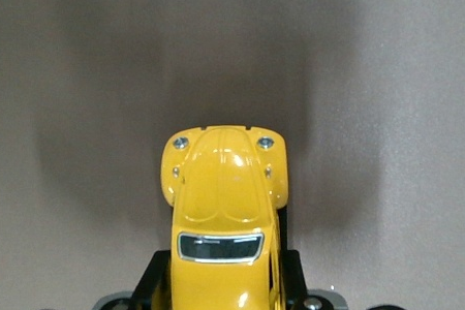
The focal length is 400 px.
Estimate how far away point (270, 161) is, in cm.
14.3
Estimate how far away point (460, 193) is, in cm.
15.6
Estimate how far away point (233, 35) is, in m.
0.155
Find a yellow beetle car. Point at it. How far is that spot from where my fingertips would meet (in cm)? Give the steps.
Where the fingertips would meet: at (227, 269), depth ~ 16.4 cm
Yellow beetle car: at (224, 173), depth ~ 13.6 cm
Ahead = object depth - fingertip depth = 13.6 - 16.4 = -2.8 cm
Right of the fingertips ~ 0.1 cm
Down from the fingertips ~ -4.3 cm
Total distance = sqrt(ahead**2 + right**2 + down**2) = sqrt((-2.8)**2 + 0.1**2 + (-4.3)**2) = 5.1 cm
